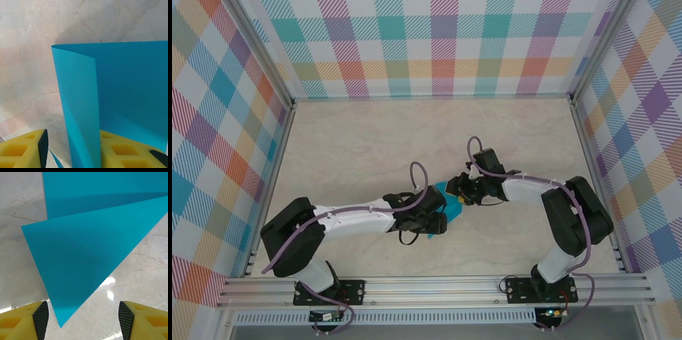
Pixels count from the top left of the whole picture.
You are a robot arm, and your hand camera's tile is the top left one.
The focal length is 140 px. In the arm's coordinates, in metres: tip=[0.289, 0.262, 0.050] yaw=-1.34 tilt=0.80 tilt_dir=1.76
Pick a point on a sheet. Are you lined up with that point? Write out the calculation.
Sheet: at (124, 97)
Where the gripper would land if lowered vertically: (96, 114)
Gap right in the image ≈ 0.019 m
Gap up in the image ≈ 0.023 m
Image right, in the arm's axes = (cos(yaw), sin(yaw)) = (cos(-1.34), sin(-1.34)) = (0.229, -0.973)
Image up, in the arm's axes = (-sin(yaw), cos(yaw)) = (0.973, 0.229)
Move = gap right × image right + gap up × image up = 0.019 × (0.229, -0.973) + 0.023 × (0.973, 0.229) = (0.027, -0.013) m
Target = tip + move = (0.289, 0.262) + (0.027, -0.013) = (0.316, 0.249) m
Distance to move = √(0.027² + (-0.013)²) = 0.030 m
Lined up (within 0.02 m)? 0.030 ≥ 0.02, so no
